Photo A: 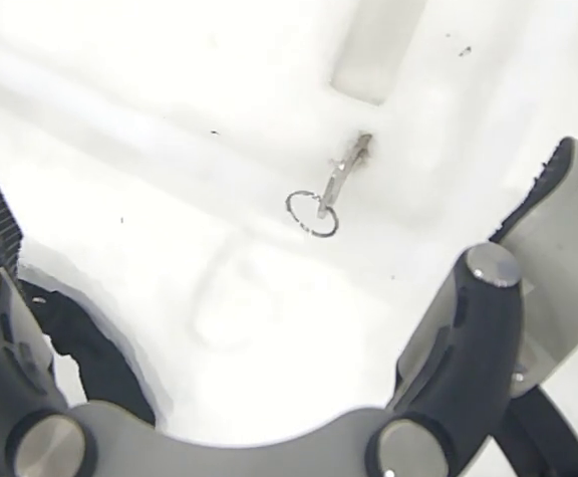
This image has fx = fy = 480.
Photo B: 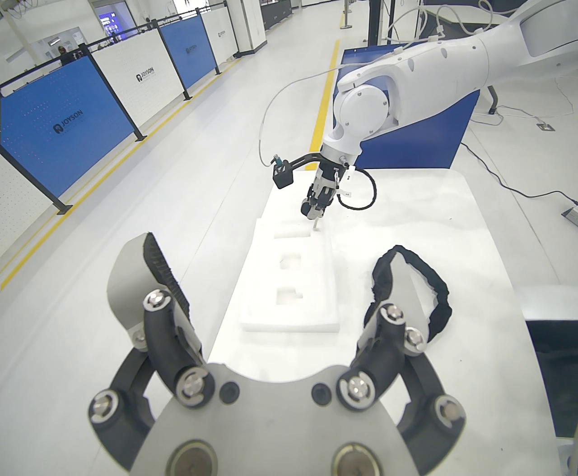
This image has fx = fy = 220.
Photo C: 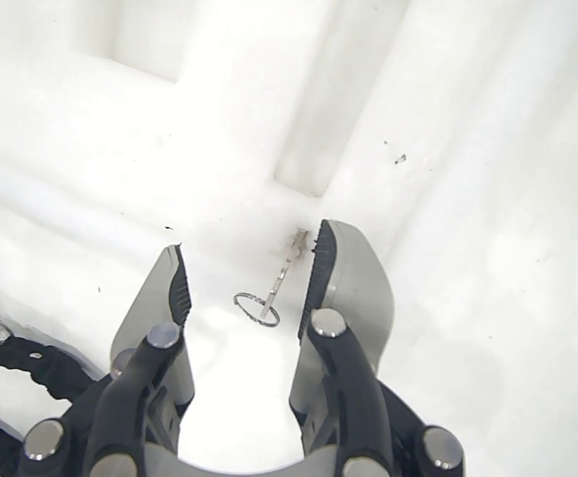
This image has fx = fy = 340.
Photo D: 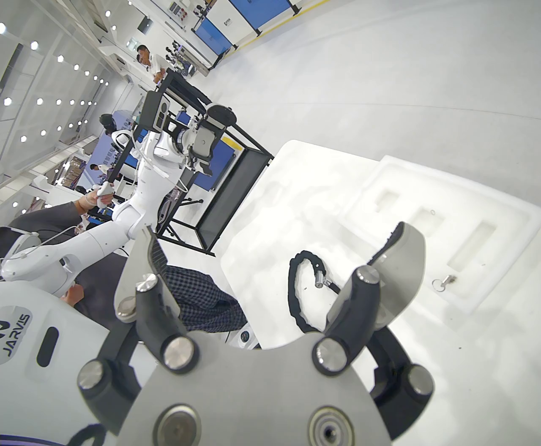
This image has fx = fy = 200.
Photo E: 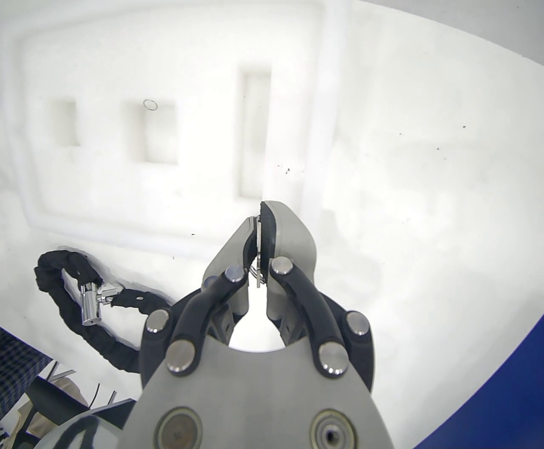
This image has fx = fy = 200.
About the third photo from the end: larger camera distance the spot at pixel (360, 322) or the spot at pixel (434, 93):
spot at pixel (434, 93)
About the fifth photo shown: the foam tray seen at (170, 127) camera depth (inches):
6
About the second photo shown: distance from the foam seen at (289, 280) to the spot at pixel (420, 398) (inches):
17
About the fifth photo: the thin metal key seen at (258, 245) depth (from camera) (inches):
5
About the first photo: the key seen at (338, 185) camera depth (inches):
7
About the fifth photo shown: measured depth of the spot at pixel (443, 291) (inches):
8
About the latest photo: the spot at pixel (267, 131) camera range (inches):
6
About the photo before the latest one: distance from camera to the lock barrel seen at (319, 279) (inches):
19
